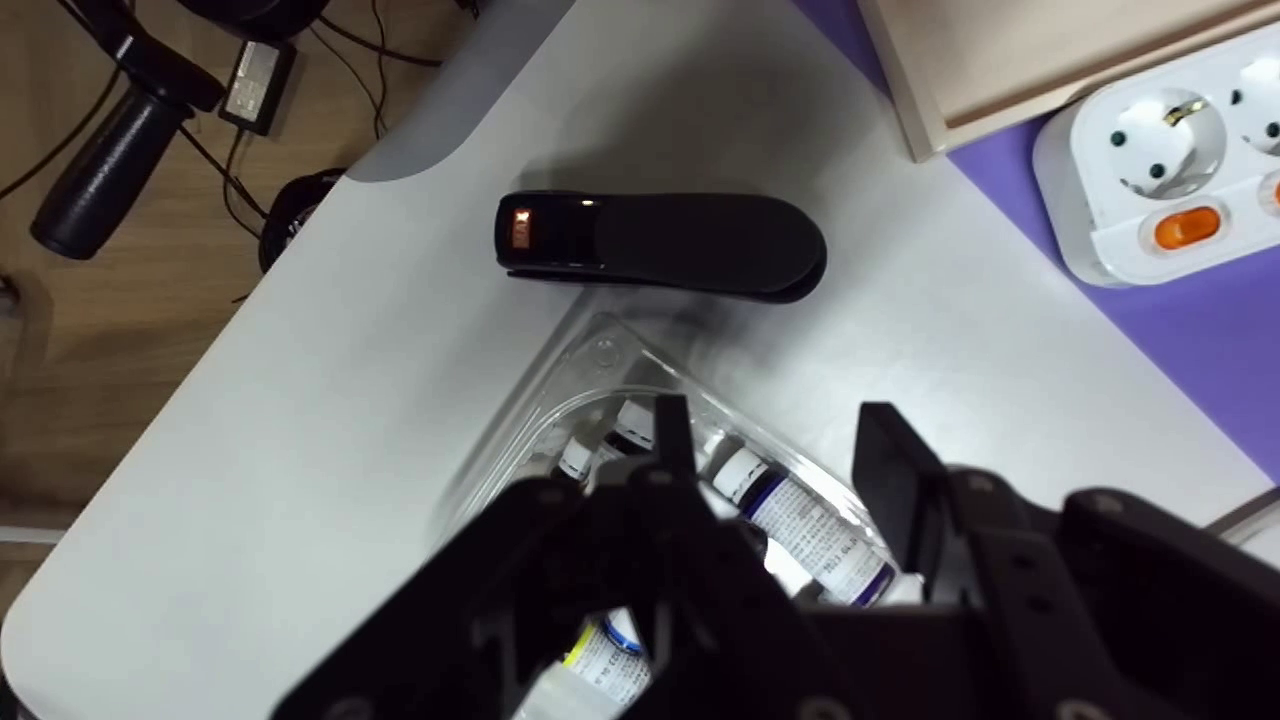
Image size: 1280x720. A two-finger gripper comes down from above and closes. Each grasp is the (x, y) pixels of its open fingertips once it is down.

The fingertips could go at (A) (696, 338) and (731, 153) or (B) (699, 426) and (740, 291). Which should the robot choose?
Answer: A

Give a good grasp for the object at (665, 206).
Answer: [[649, 313], [668, 176]]

